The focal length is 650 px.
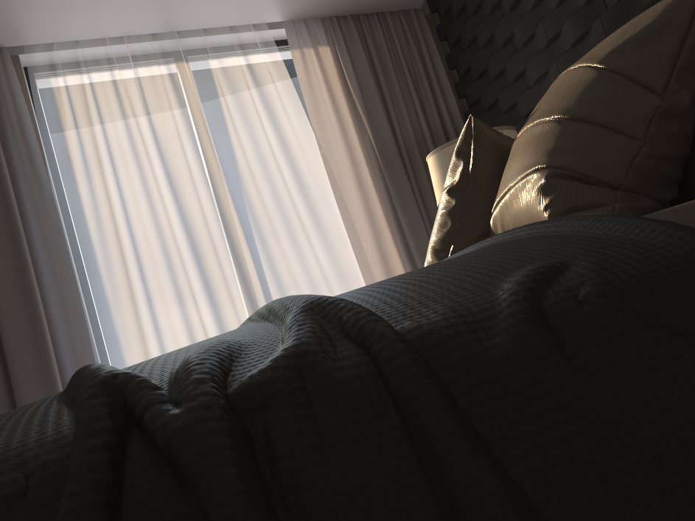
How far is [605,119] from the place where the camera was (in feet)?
3.76

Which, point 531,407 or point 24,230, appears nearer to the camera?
point 531,407

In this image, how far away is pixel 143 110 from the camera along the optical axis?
3.73 metres

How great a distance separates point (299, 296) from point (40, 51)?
3.61m

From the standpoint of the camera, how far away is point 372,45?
412 cm

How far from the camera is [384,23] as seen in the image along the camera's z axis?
423 centimetres

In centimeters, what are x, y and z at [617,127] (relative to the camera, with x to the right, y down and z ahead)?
(49, -24, 114)

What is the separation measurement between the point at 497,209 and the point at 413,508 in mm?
1165

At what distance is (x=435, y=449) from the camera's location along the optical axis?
0.34m

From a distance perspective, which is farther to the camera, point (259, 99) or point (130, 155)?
point (259, 99)

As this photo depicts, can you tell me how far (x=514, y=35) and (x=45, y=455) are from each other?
131 inches

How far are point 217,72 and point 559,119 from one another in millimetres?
3018

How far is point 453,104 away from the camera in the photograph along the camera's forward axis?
4.19 m

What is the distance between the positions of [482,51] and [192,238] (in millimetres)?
1928

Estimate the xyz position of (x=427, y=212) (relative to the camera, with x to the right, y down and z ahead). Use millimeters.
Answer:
(491, -295, 3967)

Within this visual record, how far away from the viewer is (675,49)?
1113 mm

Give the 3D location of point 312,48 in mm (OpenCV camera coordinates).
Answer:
(-216, -1320, 4055)

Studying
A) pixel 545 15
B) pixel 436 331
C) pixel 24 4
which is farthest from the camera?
pixel 24 4

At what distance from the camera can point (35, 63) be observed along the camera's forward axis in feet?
11.7

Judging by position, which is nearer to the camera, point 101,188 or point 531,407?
point 531,407

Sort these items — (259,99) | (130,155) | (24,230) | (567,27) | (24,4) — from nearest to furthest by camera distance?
1. (567,27)
2. (24,4)
3. (24,230)
4. (130,155)
5. (259,99)

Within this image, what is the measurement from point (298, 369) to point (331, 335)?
5 cm

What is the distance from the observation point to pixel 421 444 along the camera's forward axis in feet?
1.13
